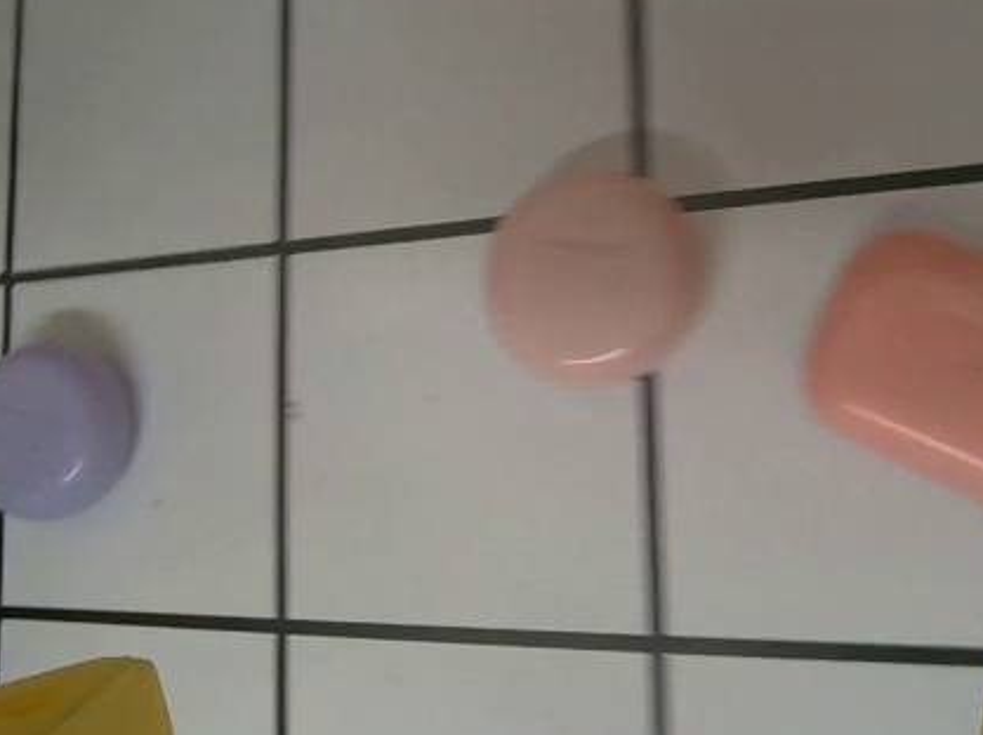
(1) From the camera's own point of view, is the lilac case at (x=53, y=425) toward its left or right?
Solution: Left
(2) To drag the coral case at (x=977, y=368) toward the middle of the image, which side of it do you hold, left or right?
Solution: Left
